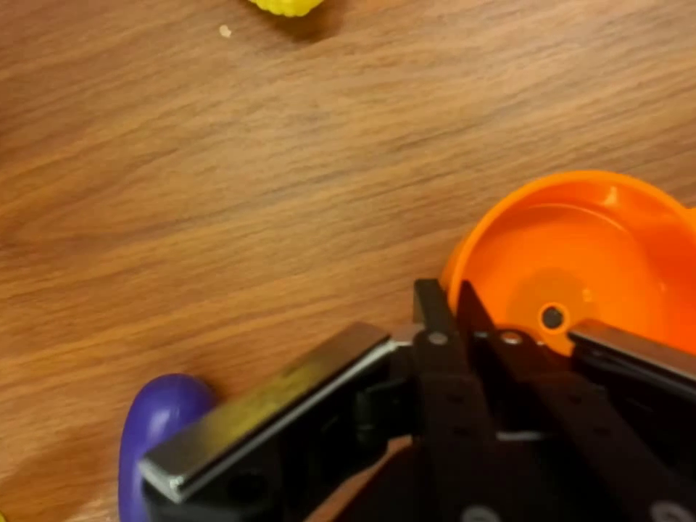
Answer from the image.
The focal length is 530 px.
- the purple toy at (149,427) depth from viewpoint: 18.6 centimeters
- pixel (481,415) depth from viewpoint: 9.2 centimeters
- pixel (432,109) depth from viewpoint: 20.2 centimeters
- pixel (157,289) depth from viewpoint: 21.7 centimeters
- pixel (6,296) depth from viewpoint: 22.7 centimeters
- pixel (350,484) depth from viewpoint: 20.7 centimeters
